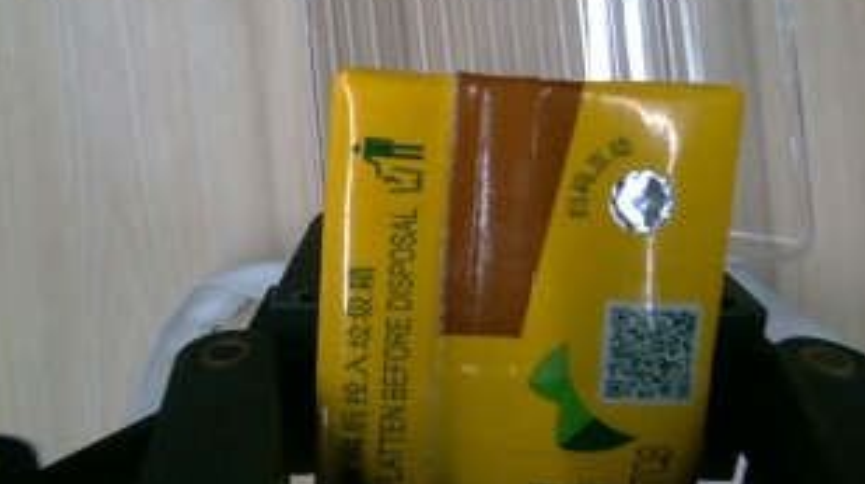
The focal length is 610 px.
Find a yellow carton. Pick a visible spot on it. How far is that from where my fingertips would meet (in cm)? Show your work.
Where the fingertips would meet: at (475, 250), depth ~ 11.2 cm
Yellow carton: at (530, 197), depth ~ 6.8 cm
Forward = object depth - fingertip depth = 6.8 - 11.2 = -4.4 cm
Right of the fingertips ~ 0.3 cm
Down from the fingertips ~ -0.9 cm
Distance = sqrt(forward**2 + right**2 + down**2) = sqrt((-4.4)**2 + 0.3**2 + (-0.9)**2) = 4.5 cm
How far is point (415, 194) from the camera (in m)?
0.068
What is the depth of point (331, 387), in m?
0.071
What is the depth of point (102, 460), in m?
0.068
